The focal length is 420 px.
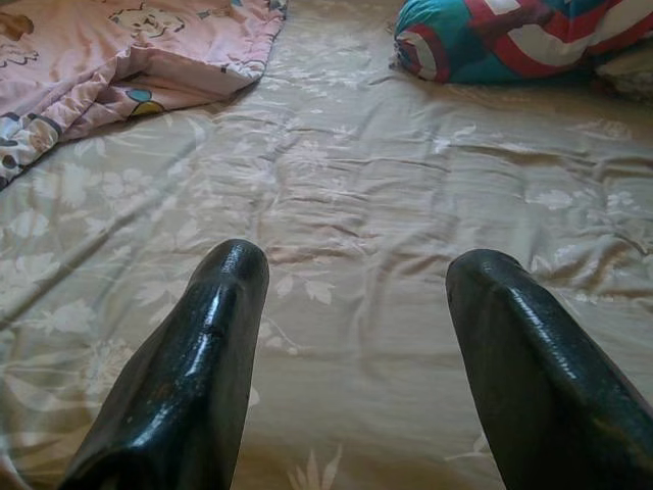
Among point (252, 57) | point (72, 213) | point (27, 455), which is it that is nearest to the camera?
point (27, 455)

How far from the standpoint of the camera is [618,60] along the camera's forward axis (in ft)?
2.815

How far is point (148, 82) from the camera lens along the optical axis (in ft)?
2.390

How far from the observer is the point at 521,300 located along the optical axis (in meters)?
0.072

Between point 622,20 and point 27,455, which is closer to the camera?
point 27,455

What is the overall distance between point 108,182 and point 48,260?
15.9 cm

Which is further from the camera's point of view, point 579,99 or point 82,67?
point 579,99

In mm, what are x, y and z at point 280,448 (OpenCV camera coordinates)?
(-44, 182, 367)

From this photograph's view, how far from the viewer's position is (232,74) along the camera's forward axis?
0.776 meters

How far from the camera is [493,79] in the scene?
922 mm

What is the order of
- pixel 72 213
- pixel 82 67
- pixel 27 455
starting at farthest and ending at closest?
pixel 82 67, pixel 72 213, pixel 27 455

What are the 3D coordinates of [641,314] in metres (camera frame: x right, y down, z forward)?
(0.385, 0.085, 0.498)

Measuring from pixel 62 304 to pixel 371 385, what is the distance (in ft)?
1.116

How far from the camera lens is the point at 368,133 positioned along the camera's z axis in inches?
30.24

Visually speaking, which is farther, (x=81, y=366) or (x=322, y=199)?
(x=322, y=199)

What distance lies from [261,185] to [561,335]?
0.590 m

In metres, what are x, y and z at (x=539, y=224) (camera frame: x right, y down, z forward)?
(0.321, -0.034, 0.620)

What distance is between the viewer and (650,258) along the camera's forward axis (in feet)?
1.934

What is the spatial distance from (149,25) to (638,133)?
113.4cm

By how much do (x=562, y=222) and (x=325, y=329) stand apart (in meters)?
0.425

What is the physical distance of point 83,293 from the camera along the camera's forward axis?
451 millimetres

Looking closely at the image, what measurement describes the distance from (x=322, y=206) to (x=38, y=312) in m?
0.368

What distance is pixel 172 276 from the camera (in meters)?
0.483
